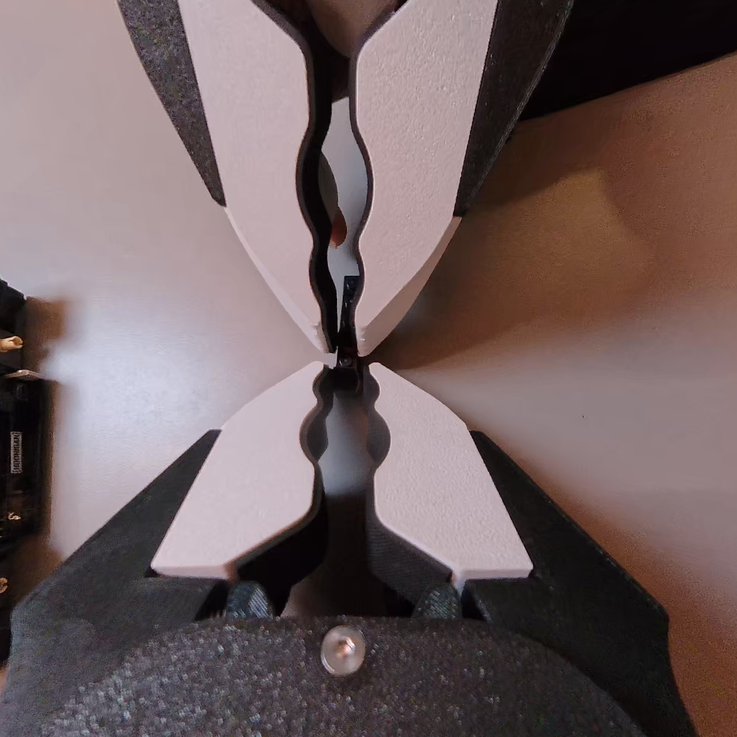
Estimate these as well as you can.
(1) Is pixel (350,286) more in the foreground than pixel (281,723)?
Solution: No.
(2) Please tell me the depth of pixel (63,93) as seen from the camera.
Solution: 0.213 metres.
(3) Give the depth of pixel (564,451) relative to the camera.
Solution: 0.134 metres.
(4) How far from the camera would you say pixel (210,559) is?
Solution: 0.060 metres.
(5) How far away does pixel (101,32) sit from the point where this was shot?
Solution: 0.225 metres.
